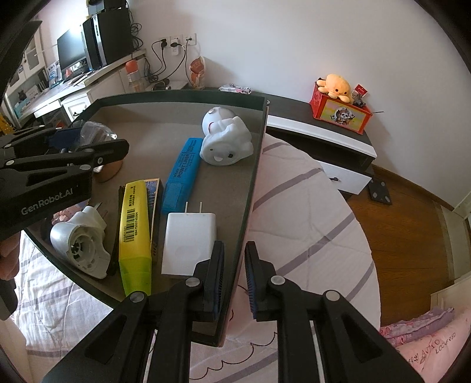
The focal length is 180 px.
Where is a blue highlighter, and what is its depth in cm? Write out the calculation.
Position in the image: (182, 174)
Opposite edges: (170, 172), (195, 180)
Apparent size = √((195 − 170)² + (180 − 172)²) = 26 px
Real size ≈ 2.6 cm
Depth = focal length × real size / apparent size = 180 × 2.6 / 26 = 18.0 cm
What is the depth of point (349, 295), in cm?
12.0
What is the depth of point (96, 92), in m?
0.59
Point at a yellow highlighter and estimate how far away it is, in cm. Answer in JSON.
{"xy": [135, 233], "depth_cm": 11.8}
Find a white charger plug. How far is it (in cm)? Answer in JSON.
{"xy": [188, 242], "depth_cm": 12.5}
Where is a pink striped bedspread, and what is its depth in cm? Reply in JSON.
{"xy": [309, 206], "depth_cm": 16.8}
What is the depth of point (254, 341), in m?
0.10
